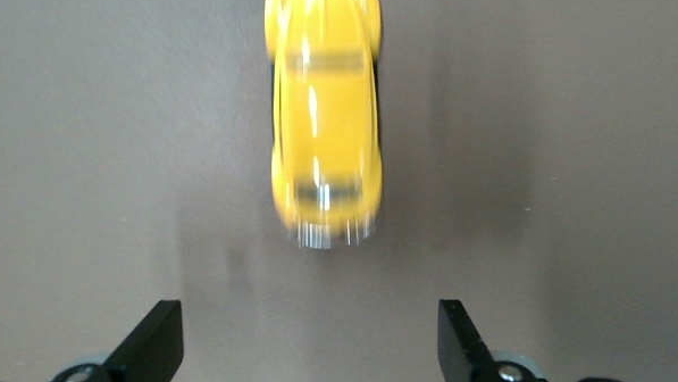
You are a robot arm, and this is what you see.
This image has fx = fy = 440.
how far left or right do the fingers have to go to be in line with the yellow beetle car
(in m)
Right 0.006 meters
